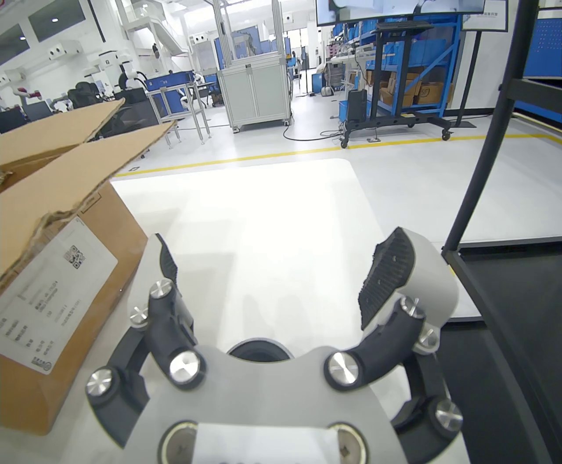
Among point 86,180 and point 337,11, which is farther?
point 337,11

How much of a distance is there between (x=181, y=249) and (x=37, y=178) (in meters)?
0.178

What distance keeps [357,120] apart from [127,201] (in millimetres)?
2421

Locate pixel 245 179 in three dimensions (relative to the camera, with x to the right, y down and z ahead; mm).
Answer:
(-52, -102, 448)

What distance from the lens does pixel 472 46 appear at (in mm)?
2033

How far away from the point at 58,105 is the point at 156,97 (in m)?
2.544

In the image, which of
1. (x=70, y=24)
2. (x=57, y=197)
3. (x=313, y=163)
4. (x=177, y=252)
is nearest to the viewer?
(x=57, y=197)

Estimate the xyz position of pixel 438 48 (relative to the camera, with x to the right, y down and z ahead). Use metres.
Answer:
(1.934, -2.046, 2.095)

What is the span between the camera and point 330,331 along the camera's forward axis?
19.1 centimetres

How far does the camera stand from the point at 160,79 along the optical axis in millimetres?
2884

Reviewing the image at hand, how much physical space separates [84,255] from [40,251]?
0.043 metres

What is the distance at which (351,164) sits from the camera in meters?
1.869

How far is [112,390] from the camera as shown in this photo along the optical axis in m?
0.060

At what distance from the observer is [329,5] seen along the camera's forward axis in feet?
5.532

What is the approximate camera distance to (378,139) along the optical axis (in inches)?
87.38

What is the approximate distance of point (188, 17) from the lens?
4731mm

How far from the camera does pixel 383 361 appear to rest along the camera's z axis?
6.2 centimetres

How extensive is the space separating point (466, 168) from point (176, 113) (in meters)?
3.847

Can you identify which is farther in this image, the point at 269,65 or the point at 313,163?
the point at 269,65

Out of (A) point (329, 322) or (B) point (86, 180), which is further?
(A) point (329, 322)

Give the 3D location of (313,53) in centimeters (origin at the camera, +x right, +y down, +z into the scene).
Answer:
(111.4, -437.4, 497.6)

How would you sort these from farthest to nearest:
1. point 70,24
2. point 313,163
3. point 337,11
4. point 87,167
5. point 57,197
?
point 70,24
point 337,11
point 313,163
point 87,167
point 57,197

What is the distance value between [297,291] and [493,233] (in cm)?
141.9
